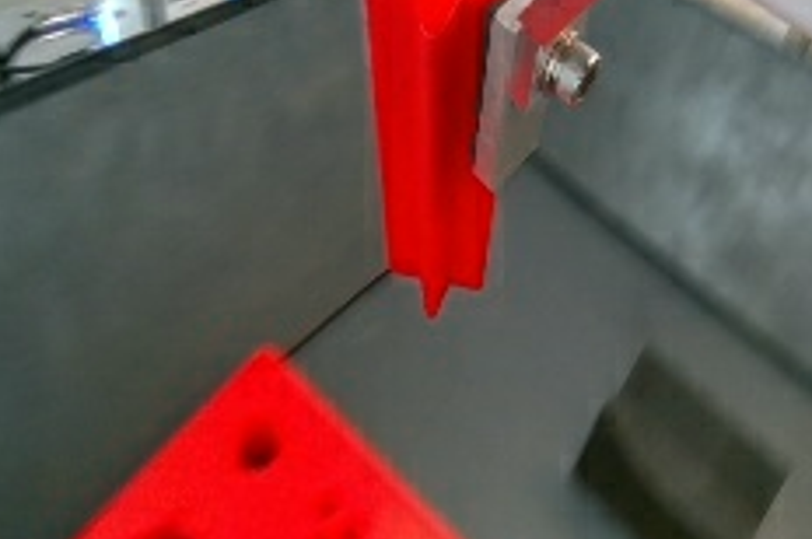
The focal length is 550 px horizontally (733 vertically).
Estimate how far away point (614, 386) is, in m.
0.479
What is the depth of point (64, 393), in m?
0.361
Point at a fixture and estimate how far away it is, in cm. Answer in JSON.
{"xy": [694, 474], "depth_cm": 43.1}
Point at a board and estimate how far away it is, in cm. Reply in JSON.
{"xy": [271, 533], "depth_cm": 33.0}
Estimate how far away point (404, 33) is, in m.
0.119
